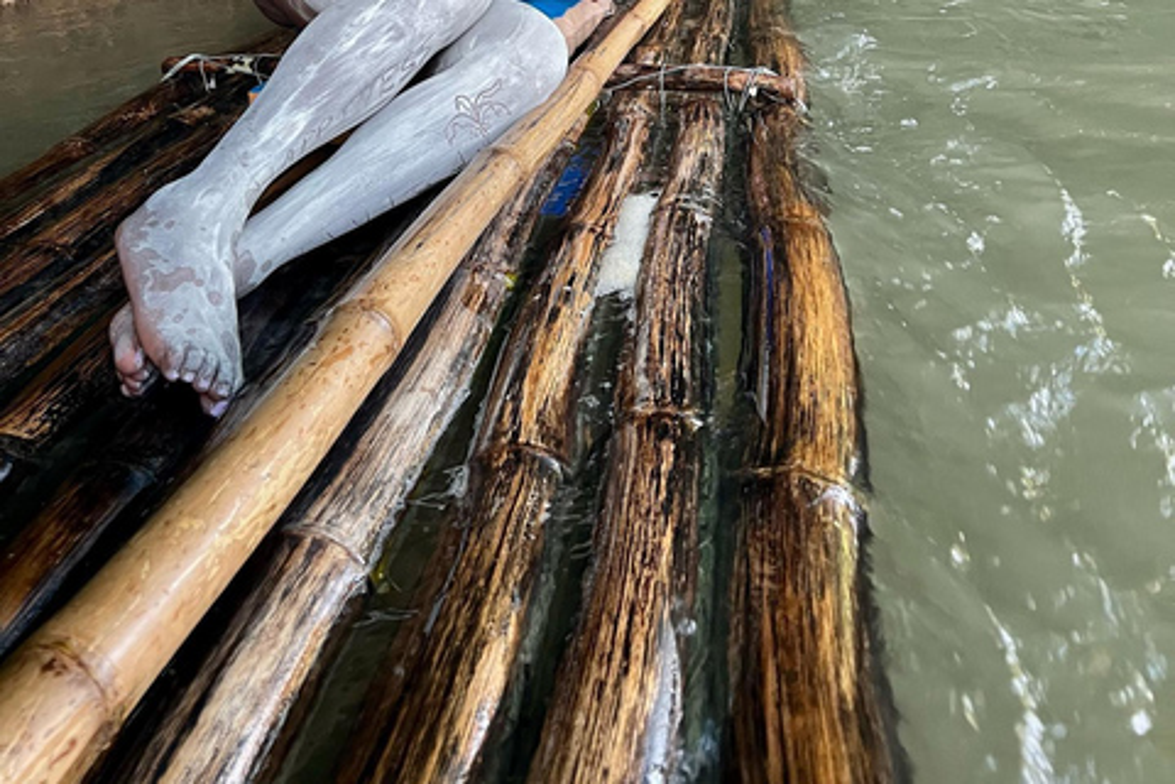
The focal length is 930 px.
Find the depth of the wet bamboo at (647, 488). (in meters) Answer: 0.949 m
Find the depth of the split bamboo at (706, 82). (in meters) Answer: 1.802 m
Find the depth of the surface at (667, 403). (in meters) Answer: 1.049 m
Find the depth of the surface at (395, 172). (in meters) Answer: 1.236 m
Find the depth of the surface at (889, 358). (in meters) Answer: 1.156 m
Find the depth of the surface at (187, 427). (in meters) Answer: 1.017 m
